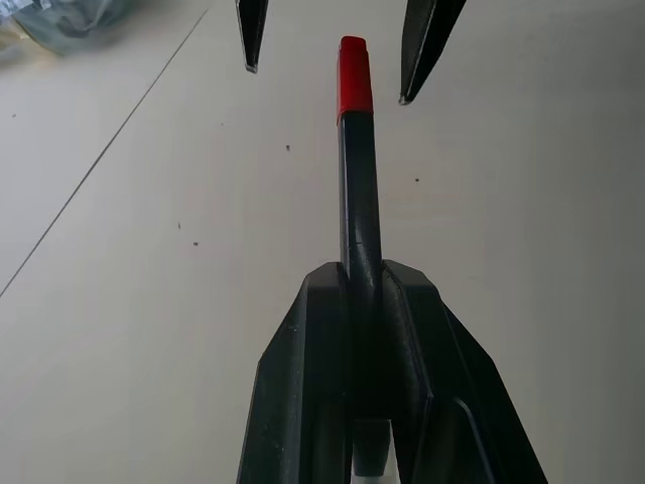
**Question:** Is the spot at pixel <49, 254> further back in the scene than the spot at pixel <96, 20>? Write 1 for yes and 0 for no.
**Answer:** 0

**Question:** Which is closest to the camera between the spot at pixel <496, 418> and the spot at pixel <128, 26>?
**Answer:** The spot at pixel <496, 418>.

**Question:** Calculate the distance from the spot at pixel <128, 26> to the spot at pixel <49, 254>. No need to be exact.
**Answer:** 11 inches.

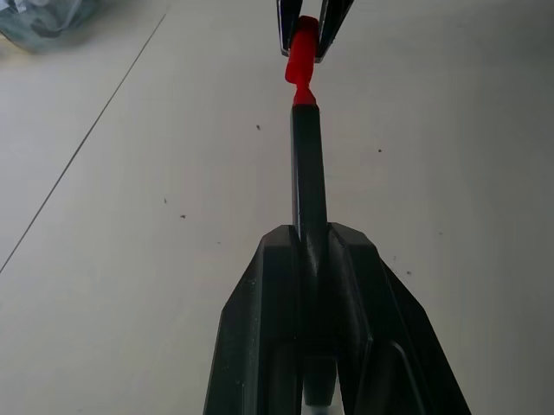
**Question:** Is the spot at pixel <318, 259> further back in the scene than the spot at pixel <103, 114>? Write 1 for yes and 0 for no.
**Answer:** 0

**Question:** Which is closest to the camera between the spot at pixel <253, 261> and the spot at pixel <87, 122>?
**Answer:** The spot at pixel <253, 261>.

**Question:** Calculate the distance from the spot at pixel <65, 171> to the spot at pixel <318, 259>. No need to be exact.
**Answer:** 11 inches.

